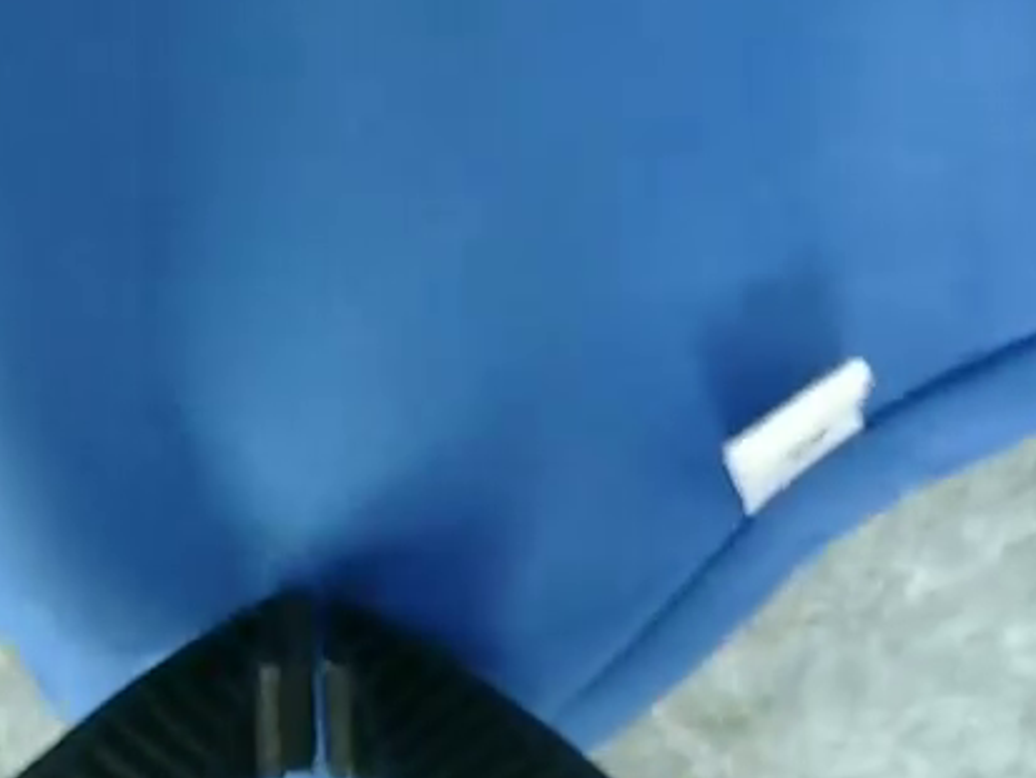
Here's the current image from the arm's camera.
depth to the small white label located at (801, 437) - 12cm
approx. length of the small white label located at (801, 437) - 2cm
